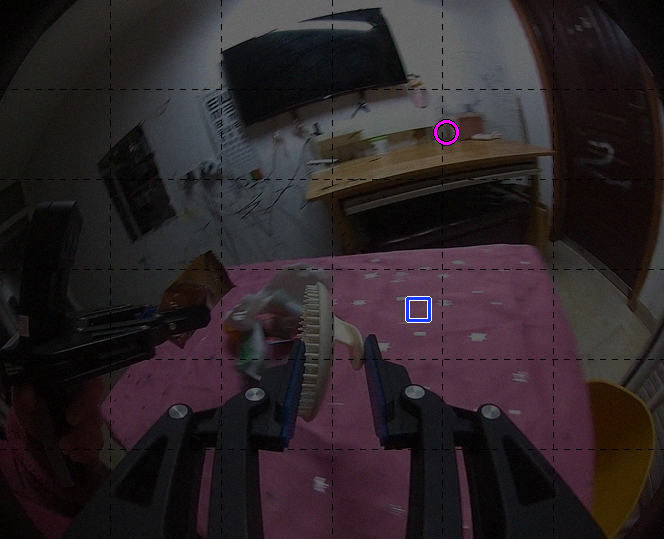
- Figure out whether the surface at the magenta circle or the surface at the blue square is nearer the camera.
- The surface at the blue square
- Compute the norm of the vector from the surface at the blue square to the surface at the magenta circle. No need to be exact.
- 1450 mm
